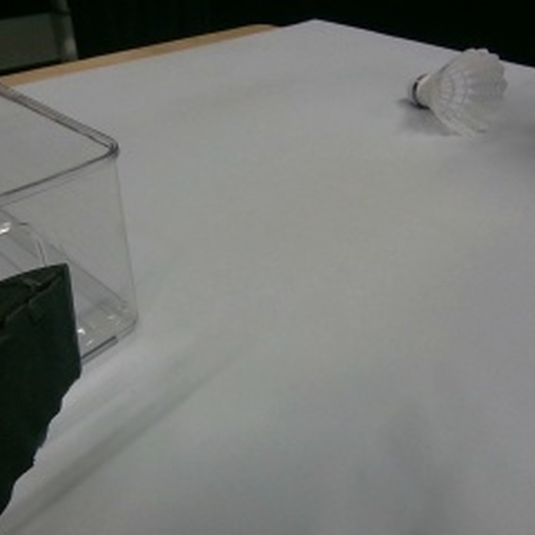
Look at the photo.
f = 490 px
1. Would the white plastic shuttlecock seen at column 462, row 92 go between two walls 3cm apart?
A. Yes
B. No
B
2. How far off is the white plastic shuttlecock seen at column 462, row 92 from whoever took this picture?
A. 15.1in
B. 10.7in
A
